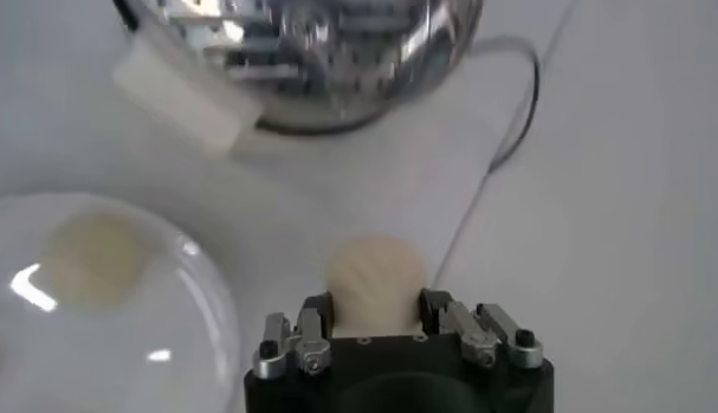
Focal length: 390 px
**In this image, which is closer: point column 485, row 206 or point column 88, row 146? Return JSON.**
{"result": "point column 88, row 146"}

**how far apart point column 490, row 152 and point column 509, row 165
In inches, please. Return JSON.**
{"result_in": 1.4}

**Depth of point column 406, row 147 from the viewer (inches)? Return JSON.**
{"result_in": 22.2}

